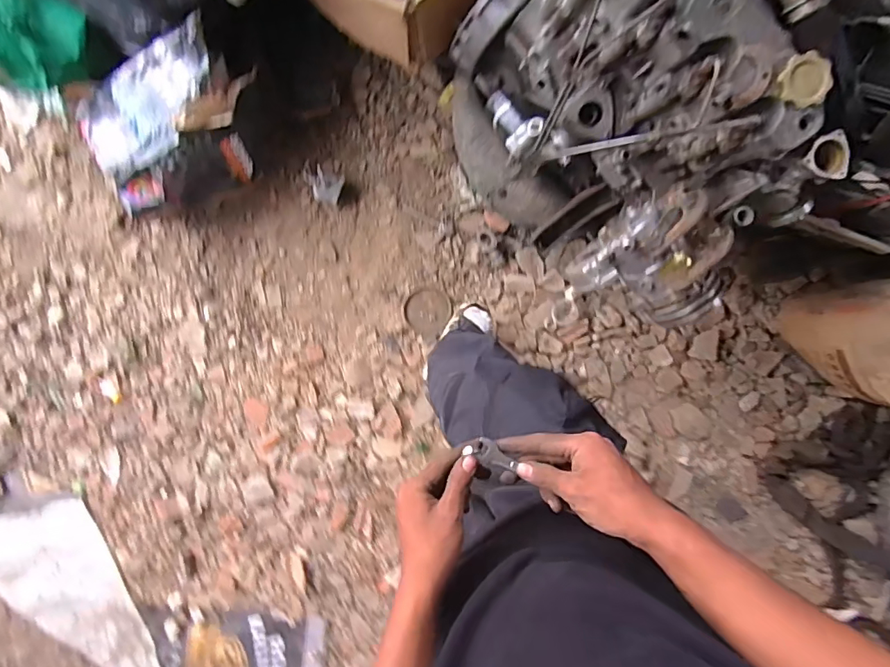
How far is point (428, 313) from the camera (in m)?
1.367
